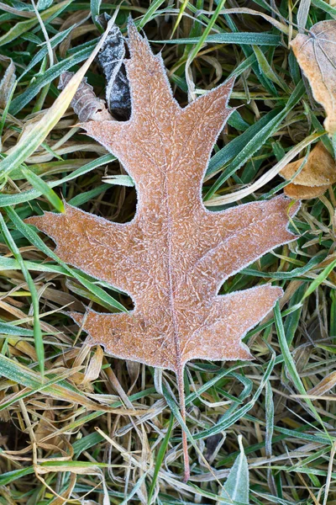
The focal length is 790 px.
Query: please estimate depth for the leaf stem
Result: about 12.5 inches
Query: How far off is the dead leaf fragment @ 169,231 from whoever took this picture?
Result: about 11.9 inches
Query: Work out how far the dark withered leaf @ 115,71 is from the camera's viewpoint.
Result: about 12.0 inches
